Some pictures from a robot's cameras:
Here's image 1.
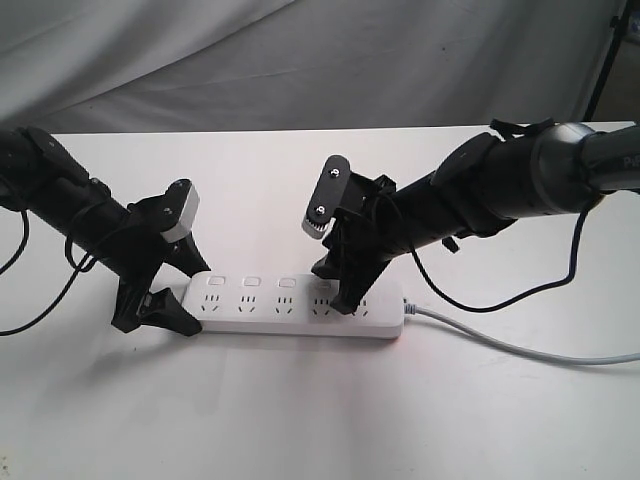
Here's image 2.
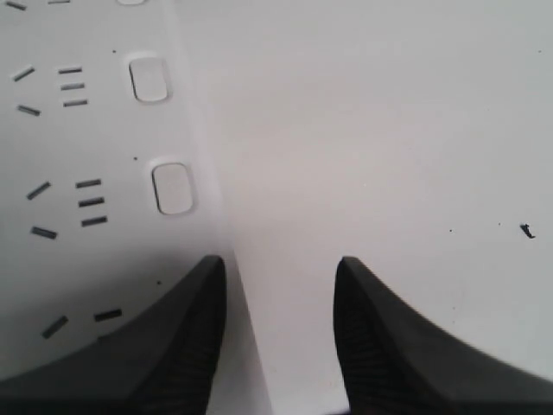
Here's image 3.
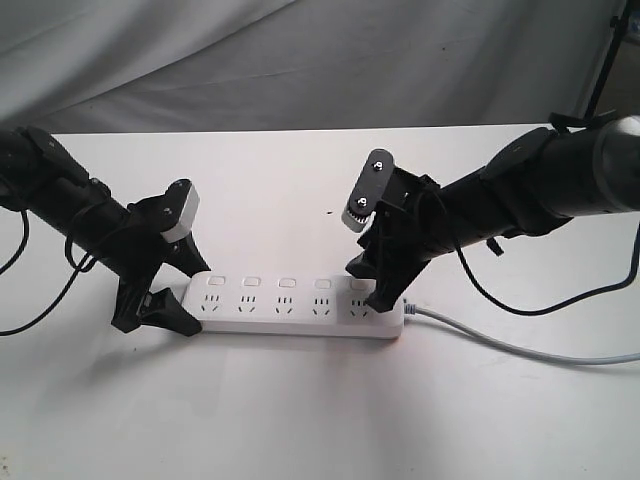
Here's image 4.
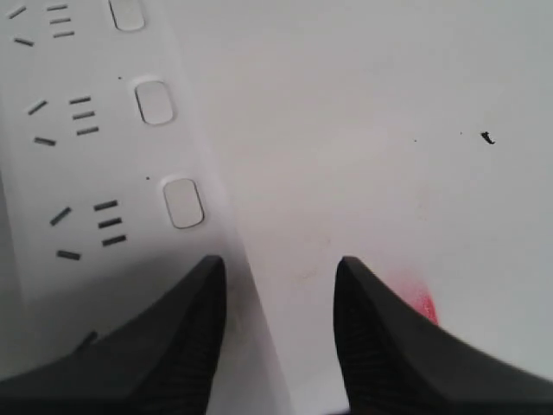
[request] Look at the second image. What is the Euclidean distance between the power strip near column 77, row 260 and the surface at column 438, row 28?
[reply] Roughly 8.3 inches.
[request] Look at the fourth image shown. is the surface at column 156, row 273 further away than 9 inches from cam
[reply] No
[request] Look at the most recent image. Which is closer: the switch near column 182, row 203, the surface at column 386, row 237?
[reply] The switch near column 182, row 203 is closest.
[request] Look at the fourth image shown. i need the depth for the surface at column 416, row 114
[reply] The surface at column 416, row 114 sits about 8.6 inches away.
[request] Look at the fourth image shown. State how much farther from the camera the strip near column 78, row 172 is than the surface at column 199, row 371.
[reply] Approximately 2.1 inches.
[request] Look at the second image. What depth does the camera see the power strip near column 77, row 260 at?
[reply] 5.2 inches, roughly.
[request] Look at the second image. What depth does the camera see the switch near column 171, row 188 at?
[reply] It's about 5.7 inches away.
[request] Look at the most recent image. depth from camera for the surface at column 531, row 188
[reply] 8.5 inches or so.
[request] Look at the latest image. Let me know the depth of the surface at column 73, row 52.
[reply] The surface at column 73, row 52 sits about 6.5 inches away.
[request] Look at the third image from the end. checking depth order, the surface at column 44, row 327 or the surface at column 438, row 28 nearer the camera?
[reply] The surface at column 44, row 327, it seems.
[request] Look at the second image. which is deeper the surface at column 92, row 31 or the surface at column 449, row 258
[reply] The surface at column 449, row 258 is further.
